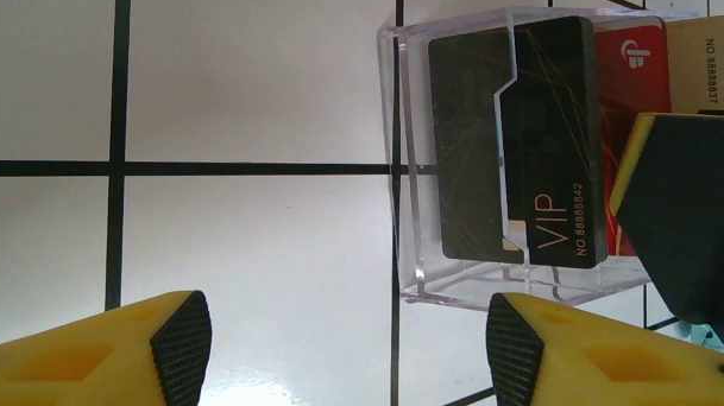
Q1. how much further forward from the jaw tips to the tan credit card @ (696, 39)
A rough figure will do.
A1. 10 cm

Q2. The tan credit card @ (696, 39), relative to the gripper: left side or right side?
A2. Right

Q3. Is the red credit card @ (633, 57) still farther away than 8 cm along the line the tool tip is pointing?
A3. Yep

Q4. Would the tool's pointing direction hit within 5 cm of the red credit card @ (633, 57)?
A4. Nope

